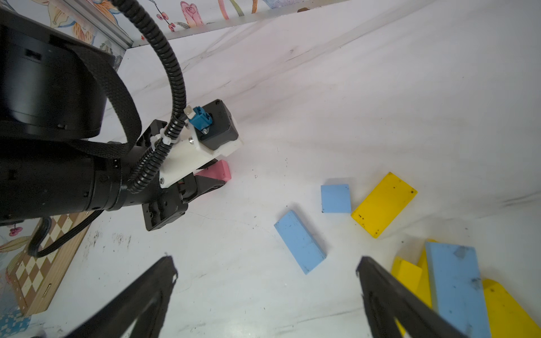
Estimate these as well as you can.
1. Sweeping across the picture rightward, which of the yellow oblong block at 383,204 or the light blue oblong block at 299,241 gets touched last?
the yellow oblong block
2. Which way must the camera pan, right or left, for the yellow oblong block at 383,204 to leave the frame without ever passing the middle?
left
